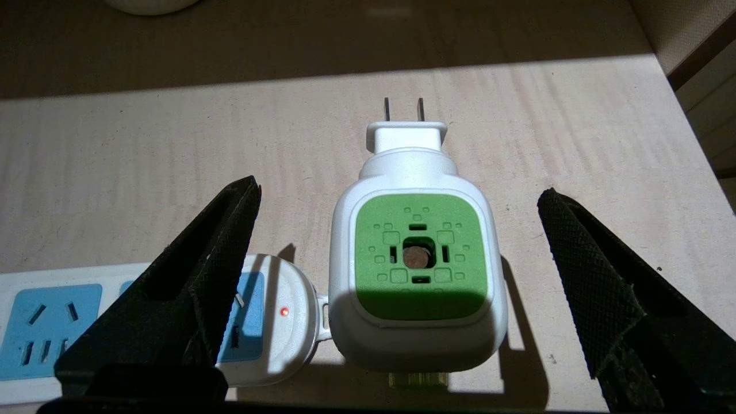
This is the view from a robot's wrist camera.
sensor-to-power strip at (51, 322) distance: 6 inches.
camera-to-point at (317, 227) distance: 8 inches.
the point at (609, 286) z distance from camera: 3 inches.
